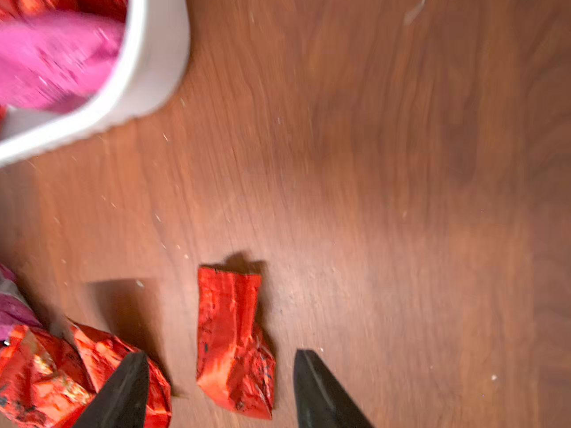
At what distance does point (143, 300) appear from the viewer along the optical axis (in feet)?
0.651

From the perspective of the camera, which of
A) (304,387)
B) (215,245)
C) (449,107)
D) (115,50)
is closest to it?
(304,387)

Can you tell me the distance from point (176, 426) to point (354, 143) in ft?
0.747

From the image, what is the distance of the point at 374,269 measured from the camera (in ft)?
0.544

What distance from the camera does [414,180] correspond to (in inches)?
6.02

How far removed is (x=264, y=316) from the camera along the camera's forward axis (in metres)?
0.186

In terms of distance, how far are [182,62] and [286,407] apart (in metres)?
0.204

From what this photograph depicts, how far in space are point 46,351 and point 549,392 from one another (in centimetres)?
30.6

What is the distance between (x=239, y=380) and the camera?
0.564 feet

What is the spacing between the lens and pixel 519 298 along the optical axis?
15.8 centimetres

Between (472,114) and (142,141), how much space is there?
0.552ft

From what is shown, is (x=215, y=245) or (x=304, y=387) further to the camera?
(x=215, y=245)

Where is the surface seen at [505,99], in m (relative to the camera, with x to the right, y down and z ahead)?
(0.087, -0.044, 0.140)

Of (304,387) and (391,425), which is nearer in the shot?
(304,387)

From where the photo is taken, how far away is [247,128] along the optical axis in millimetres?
159

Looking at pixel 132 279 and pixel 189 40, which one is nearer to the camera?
pixel 189 40

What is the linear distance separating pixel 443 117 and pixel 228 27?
10.9 cm

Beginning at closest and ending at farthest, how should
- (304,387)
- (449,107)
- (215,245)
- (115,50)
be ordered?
(304,387) → (115,50) → (449,107) → (215,245)

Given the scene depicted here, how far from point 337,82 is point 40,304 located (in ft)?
0.909

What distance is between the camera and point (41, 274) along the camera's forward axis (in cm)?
21.3

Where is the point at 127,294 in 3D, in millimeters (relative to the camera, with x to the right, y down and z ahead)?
(-115, 55, 200)

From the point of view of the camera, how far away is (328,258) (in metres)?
0.169

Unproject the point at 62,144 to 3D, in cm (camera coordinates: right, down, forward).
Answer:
(-15.8, -4.6, 18.1)
